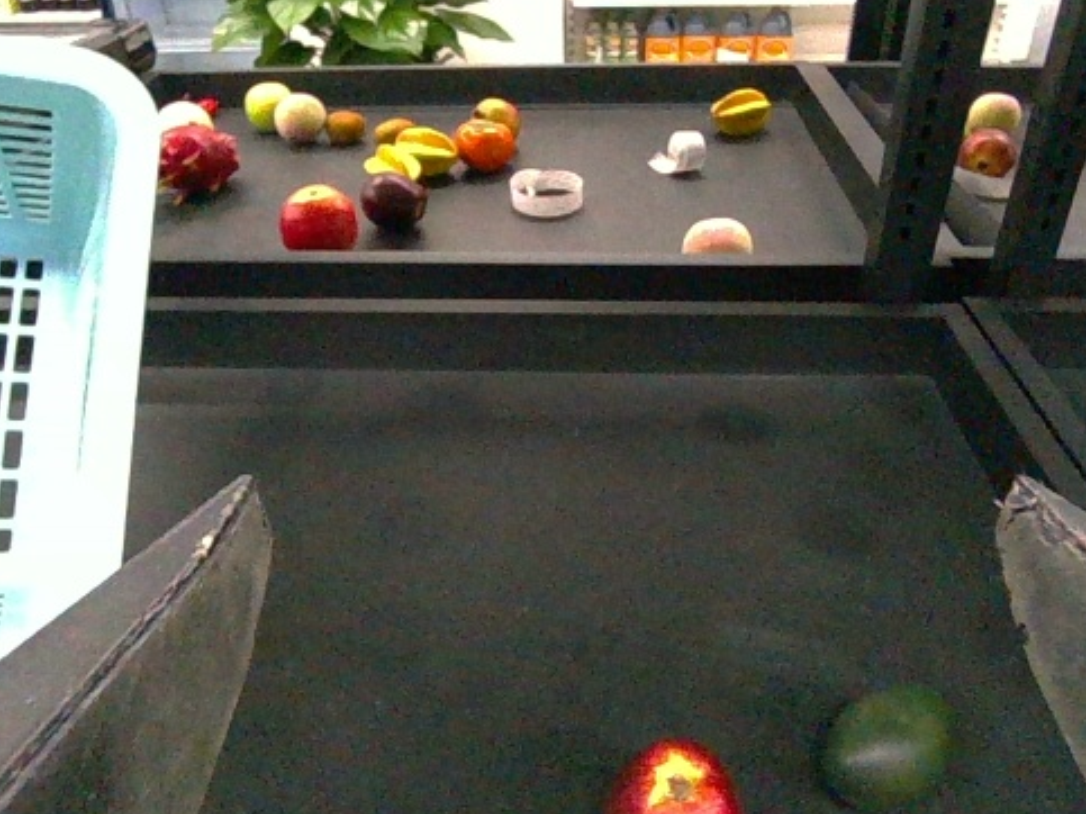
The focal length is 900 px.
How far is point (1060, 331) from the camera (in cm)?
87.6
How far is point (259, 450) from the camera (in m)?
0.79
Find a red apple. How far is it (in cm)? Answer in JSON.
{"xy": [318, 214], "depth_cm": 108.1}
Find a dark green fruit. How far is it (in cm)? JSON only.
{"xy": [891, 743], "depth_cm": 49.2}
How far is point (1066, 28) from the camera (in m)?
0.78
